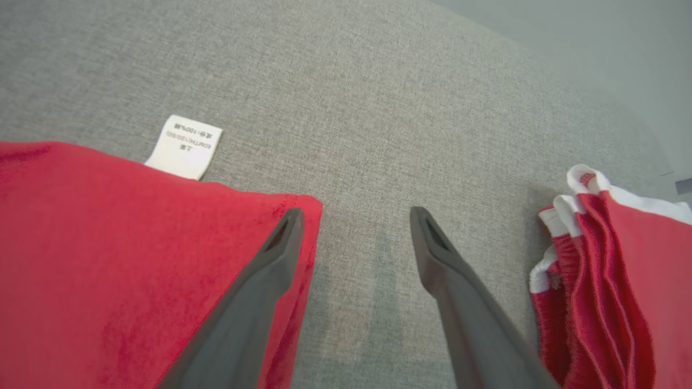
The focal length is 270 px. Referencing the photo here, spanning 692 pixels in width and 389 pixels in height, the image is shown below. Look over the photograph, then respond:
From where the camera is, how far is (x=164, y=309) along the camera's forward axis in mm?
107

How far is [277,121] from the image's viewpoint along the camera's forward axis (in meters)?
0.149

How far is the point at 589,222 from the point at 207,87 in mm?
216

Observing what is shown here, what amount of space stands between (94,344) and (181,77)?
0.129m

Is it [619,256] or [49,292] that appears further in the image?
[619,256]

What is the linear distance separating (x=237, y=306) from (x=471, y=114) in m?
0.193

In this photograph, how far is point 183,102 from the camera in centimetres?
13.8

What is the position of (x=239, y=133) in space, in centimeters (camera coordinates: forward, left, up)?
(14.1, 5.6, 3.2)

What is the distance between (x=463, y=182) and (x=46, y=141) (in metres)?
0.213

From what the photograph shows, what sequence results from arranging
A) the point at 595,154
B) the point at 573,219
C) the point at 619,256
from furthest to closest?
the point at 595,154 → the point at 573,219 → the point at 619,256

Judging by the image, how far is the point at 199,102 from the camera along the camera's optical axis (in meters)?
0.140

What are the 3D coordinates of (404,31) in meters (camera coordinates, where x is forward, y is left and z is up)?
(0.203, -0.046, 0.124)

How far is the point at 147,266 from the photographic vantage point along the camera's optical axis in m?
0.108

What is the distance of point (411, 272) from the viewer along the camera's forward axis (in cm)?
14.7

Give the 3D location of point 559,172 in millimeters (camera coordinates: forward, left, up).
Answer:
(200, -164, 16)

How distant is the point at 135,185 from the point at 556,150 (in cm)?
27.4

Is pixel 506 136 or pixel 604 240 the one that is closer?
pixel 604 240

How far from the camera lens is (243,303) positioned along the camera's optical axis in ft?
0.219

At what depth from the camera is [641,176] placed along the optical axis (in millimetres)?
231

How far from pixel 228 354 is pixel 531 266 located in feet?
0.600

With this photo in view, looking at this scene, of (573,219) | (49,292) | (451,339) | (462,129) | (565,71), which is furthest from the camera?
(565,71)

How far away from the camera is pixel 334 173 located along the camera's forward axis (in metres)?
0.149

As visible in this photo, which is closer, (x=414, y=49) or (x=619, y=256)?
(x=619, y=256)
